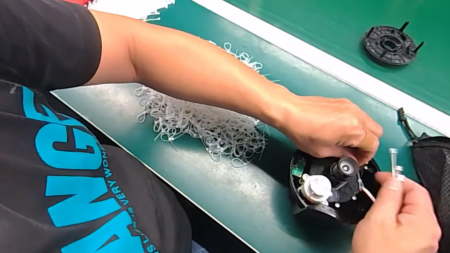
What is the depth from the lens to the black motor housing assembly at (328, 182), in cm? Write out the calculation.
Edge pixels: (289, 186), (379, 186)
Real span across the line of sight ~ 11.3 cm
Span in pixels = 379 - 289 = 90 px
Focal length ~ 260 px
Depth = focal length * real span / span in pixels = 260 * 11.3 / 90 = 32.6 cm
